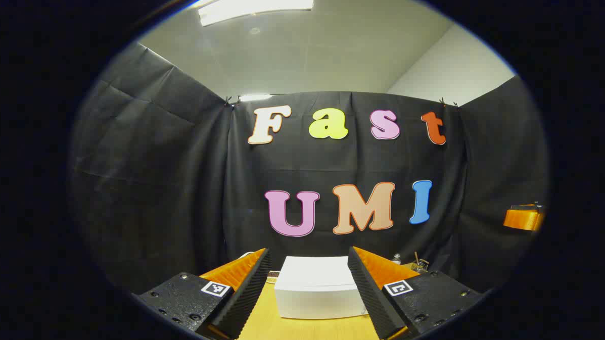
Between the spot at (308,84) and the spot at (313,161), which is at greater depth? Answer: the spot at (308,84)
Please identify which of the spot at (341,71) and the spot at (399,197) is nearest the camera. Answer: the spot at (399,197)
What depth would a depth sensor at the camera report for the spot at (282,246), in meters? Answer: 0.844 m
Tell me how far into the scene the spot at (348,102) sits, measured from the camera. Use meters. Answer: 0.949 m
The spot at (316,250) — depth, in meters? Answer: 0.799 m
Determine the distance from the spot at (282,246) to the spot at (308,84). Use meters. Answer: 2.150 m
